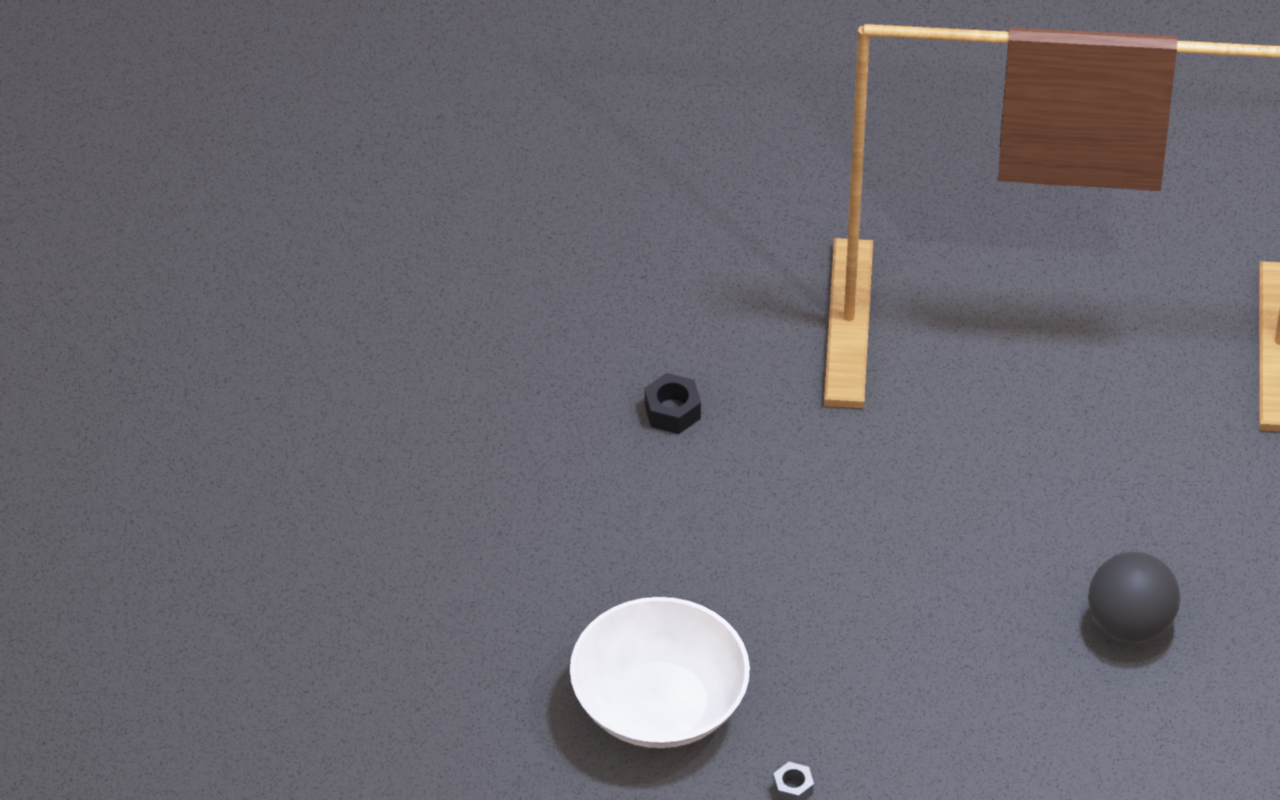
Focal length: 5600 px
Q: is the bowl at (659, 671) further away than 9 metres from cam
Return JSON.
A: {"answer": false}
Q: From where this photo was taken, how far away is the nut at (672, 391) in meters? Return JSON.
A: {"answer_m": 4.21}
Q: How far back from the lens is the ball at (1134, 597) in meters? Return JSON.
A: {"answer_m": 4.03}
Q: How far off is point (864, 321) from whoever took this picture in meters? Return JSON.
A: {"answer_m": 4.26}
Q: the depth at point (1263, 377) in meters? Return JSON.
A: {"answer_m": 4.22}
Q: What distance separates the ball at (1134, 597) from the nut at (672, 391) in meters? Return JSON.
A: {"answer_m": 0.41}
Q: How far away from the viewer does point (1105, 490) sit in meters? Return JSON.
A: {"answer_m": 4.17}
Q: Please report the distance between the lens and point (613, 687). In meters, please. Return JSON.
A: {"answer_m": 4.05}
